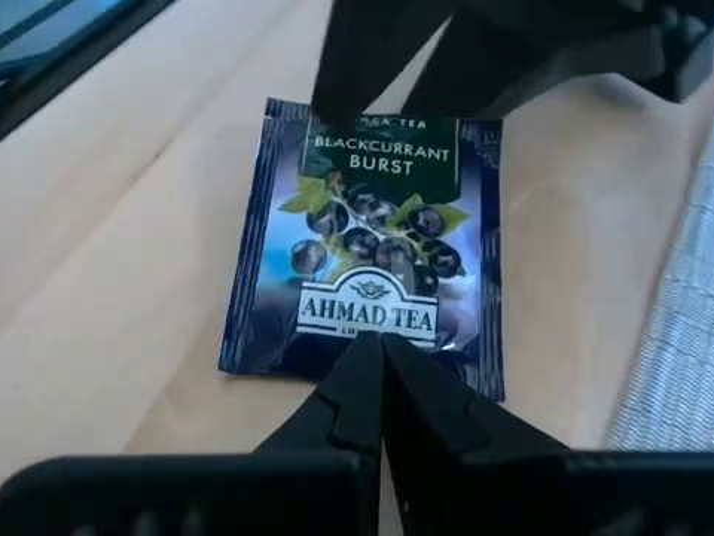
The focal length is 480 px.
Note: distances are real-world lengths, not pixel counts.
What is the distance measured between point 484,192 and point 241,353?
0.248 ft

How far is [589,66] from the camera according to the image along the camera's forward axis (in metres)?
0.15

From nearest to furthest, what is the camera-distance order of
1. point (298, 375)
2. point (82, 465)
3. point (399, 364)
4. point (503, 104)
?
point (82, 465), point (399, 364), point (298, 375), point (503, 104)

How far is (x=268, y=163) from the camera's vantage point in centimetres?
13.1

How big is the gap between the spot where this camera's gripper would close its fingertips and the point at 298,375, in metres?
0.02

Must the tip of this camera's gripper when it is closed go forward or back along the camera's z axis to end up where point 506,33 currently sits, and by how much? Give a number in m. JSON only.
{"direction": "forward", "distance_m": 0.041}

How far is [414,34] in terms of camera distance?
0.13 metres

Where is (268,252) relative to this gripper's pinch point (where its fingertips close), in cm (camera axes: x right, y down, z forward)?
(-2.9, -2.3, 1.2)

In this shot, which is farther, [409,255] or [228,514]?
[409,255]

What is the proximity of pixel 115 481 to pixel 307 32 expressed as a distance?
0.577 ft

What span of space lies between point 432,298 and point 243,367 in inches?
1.89

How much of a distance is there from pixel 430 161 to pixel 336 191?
0.03 metres

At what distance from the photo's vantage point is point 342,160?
0.432 feet

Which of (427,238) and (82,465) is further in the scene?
(427,238)

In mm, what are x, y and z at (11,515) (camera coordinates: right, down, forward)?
(-26, 18, 35)

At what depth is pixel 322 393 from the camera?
0.247ft

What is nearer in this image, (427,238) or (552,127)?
(427,238)

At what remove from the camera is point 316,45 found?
0.572 ft

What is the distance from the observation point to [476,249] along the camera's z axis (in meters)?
0.12

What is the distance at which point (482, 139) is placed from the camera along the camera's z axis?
0.458 feet

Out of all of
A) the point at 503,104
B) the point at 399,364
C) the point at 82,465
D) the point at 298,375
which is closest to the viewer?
the point at 82,465

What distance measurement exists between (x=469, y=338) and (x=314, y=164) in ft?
0.20

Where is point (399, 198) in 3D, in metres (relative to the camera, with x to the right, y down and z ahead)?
(0.011, -0.018, 0.128)

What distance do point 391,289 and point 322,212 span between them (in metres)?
0.03

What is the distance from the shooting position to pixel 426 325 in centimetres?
11.6

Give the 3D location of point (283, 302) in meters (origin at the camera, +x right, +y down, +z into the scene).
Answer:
(-0.018, 0.008, 0.117)

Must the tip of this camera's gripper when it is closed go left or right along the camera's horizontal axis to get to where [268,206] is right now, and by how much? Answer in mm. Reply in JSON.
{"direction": "left", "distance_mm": 30}
